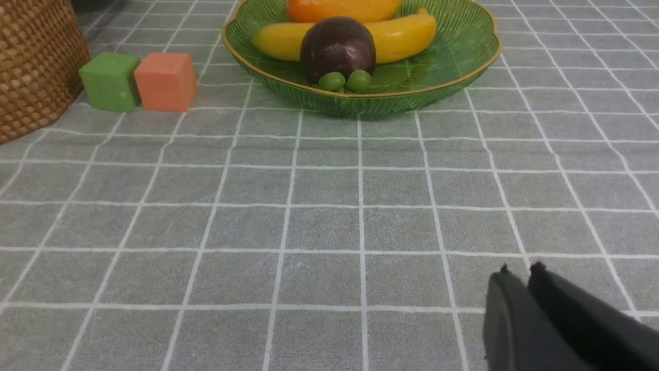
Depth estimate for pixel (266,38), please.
About 16.9 inches.
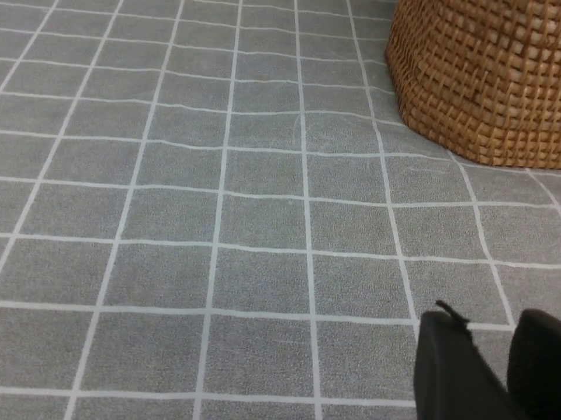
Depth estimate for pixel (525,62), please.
About 11.6 inches.
